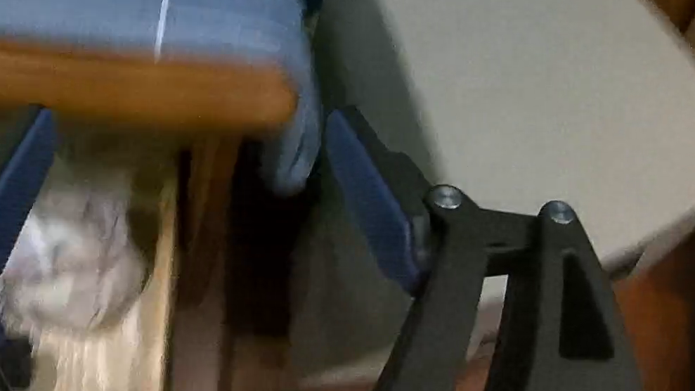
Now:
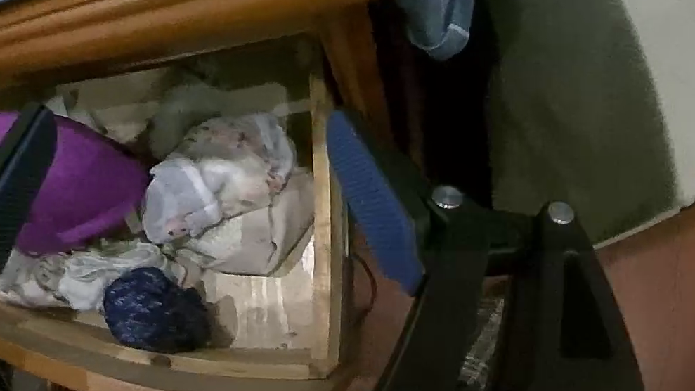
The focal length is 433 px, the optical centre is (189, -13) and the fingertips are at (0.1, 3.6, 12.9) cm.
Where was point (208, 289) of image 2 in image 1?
[34, 339]
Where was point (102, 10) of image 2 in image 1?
[38, 70]
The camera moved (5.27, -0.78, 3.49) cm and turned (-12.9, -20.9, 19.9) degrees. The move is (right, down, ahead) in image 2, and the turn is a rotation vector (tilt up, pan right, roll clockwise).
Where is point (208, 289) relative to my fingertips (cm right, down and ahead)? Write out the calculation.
In image 1: (34, 339)
Lens distortion: too large to triangulate
Estimated depth ~ 27.1 cm
Right of the camera ~ 1.4 cm
Down from the camera ~ 22.9 cm
Offset = (right, down, depth) - fingertips = (1.4, 22.9, 27.1) - (0.1, 3.6, 12.9) = (1.3, 19.3, 14.2) cm
If I closed now, would that point be between the fingertips? no
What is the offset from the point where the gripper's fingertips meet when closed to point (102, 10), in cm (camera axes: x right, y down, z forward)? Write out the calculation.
In image 1: (38, 70)
Lens distortion: small
Corrected for the turn = (38, 70) rotated by (12.9, 20.9, -19.9) degrees = (219, -13)
Parallax in x = 219 - 102 = 117 px
Pixels from centre = 219 - 189 = 30 px
Depth = (focal length * move right - pixels from centre * move ahead) / parallax = (433 * 5.27 - 30 * 3.49) / 117 = (2281.91 - 104.7) / 117 = 2177.21 / 117 = 18.6 cm
Right of the camera = (x - centre x) * depth / focal length = (102 - 189) * 18.6 / 433 = -3.7 cm
Down from the camera = (y - centre y) * depth / focal length = (10 - (-13)) * 18.6 / 433 = 1.0 cm
Offset = (right, down, depth) - fingertips = (-3.7, 1.0, 18.6) - (0.1, 3.6, 12.9) = (-3.8, -2.6, 5.7) cm
If I closed now, would that point be between the fingertips? no
